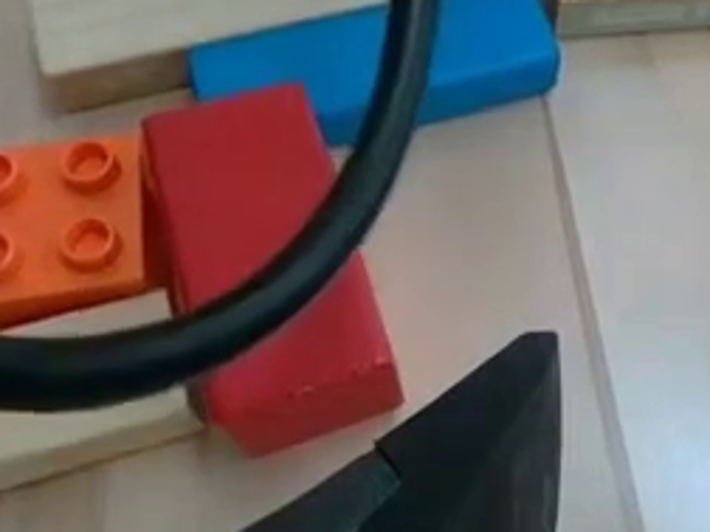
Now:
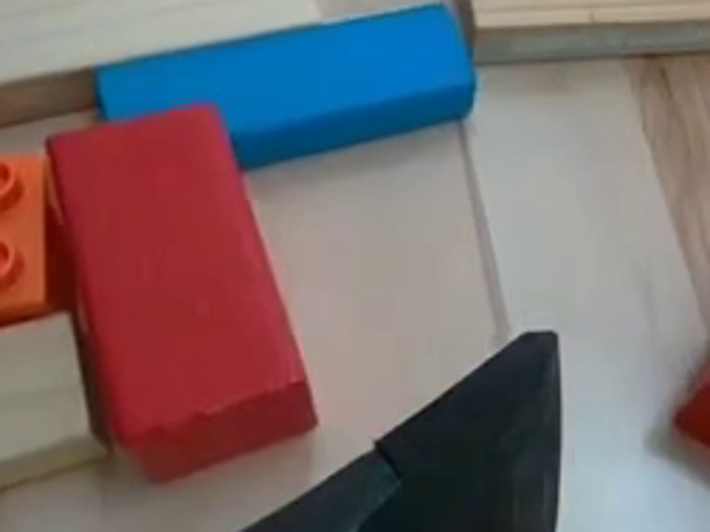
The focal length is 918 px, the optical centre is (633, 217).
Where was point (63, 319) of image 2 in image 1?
[161, 296]
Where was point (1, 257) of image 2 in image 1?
[101, 236]
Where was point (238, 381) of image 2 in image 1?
[327, 361]
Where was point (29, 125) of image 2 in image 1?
[129, 103]
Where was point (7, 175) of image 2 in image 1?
[105, 157]
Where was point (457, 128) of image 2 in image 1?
[541, 103]
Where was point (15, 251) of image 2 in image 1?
[114, 231]
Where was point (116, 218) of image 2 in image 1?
[209, 198]
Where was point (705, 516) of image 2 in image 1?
out of view
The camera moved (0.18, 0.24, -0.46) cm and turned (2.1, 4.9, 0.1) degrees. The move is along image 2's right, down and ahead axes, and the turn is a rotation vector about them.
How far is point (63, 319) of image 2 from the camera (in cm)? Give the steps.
Same point in image 1: (161, 296)
Lens distortion: small
Without the rotation = (161, 296) rotated by (-2.1, -4.9, -0.1) degrees = (55, 336)
Parallax in y = 336 − 319 = 17 px
Pixels from centre = 336 − 217 = 119 px
Depth = (focal length × move down − pixels from centre × move ahead) ÷ parallax = (918 × 0.24 − 119 × (-0.46)) ÷ 17 = (220.32 − (-54.74)) ÷ 17 = 275.06 ÷ 17 = 16.2 cm
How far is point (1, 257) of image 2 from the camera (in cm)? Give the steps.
Same point in image 1: (101, 236)
Lens distortion: too large to triangulate
Estimated depth ≈ 16.1 cm
